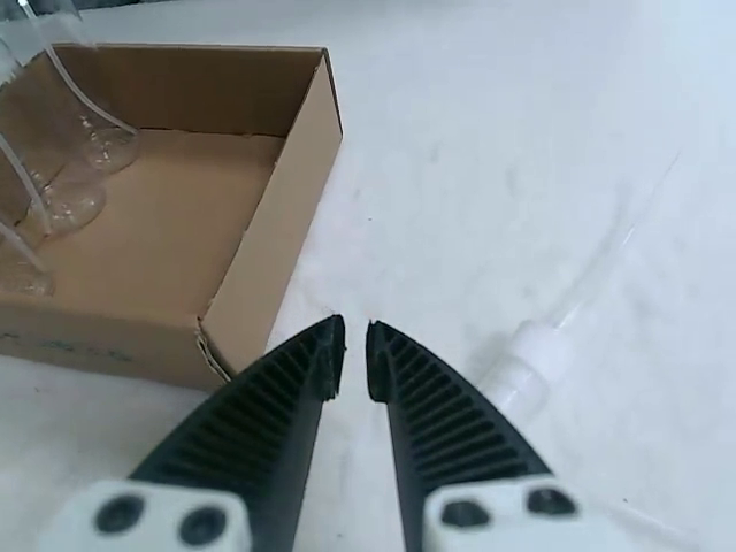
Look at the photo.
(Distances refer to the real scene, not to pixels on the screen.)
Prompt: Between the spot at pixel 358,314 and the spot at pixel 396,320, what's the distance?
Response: 17 millimeters

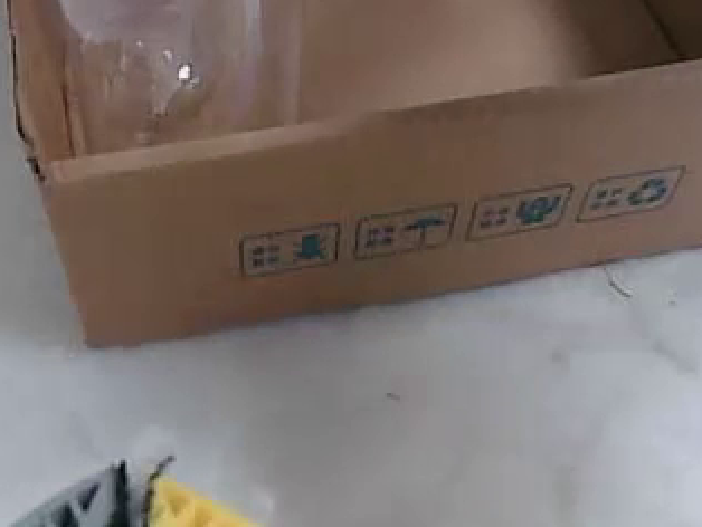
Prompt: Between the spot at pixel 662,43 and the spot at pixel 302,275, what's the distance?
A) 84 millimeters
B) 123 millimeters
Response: B)

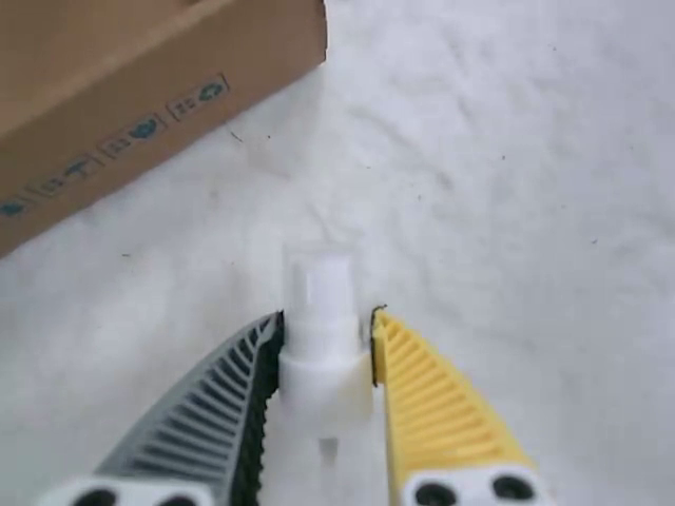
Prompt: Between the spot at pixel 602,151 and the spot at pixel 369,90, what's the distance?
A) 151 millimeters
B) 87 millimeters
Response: B)

